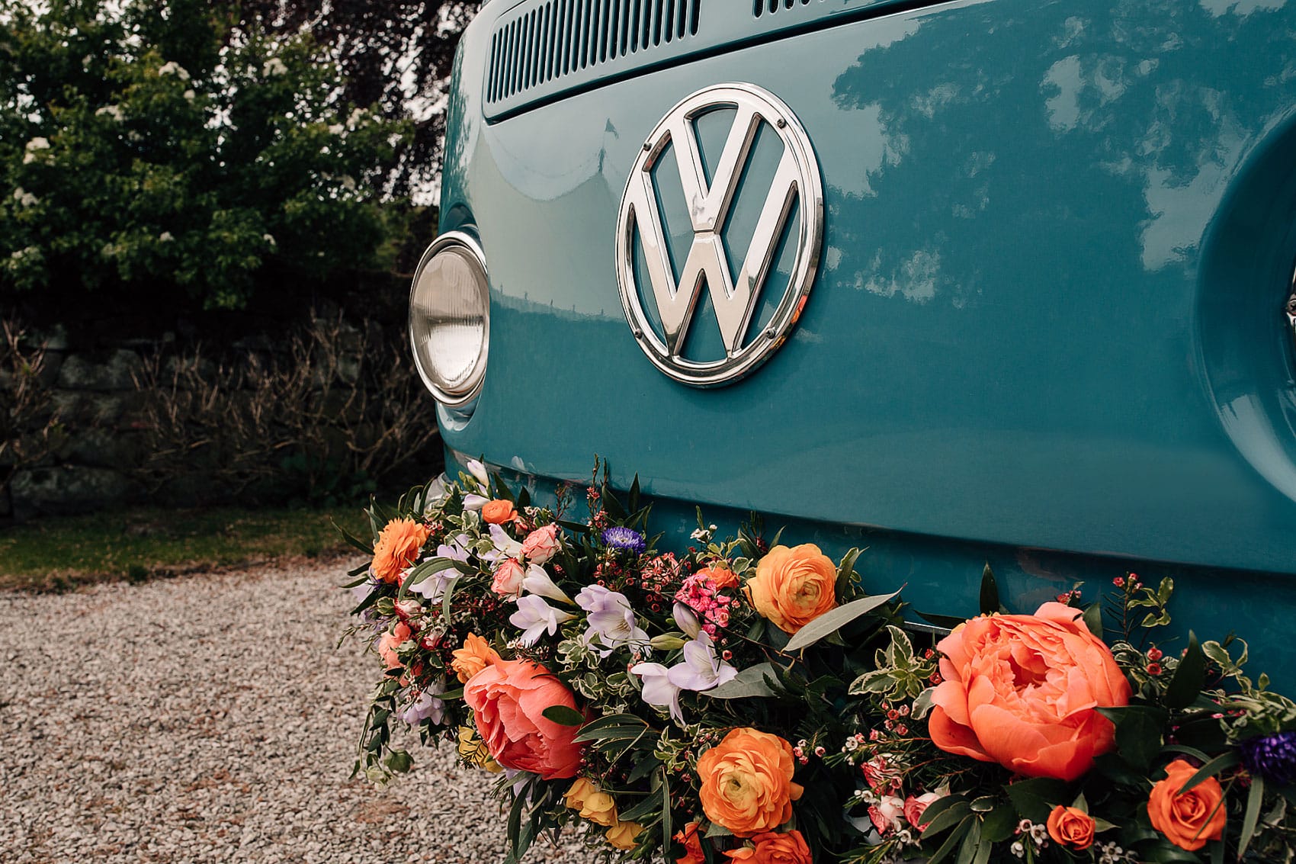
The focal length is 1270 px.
The real-world distance between the chrome headlight bezel at pixel 482,295 and the surface at 996,284 is approximately 27.3 inches.
Relative to the camera, the chrome headlight bezel at pixel 482,295 sits at a depth of 58.0 inches.
The dark green leaf at pixel 836,621 is at a depth of 38.7 inches.
